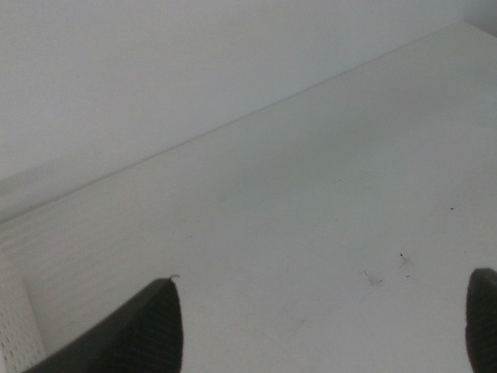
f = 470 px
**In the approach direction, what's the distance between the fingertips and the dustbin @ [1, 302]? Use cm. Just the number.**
25.8

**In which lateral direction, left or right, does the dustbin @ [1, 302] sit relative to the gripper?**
left

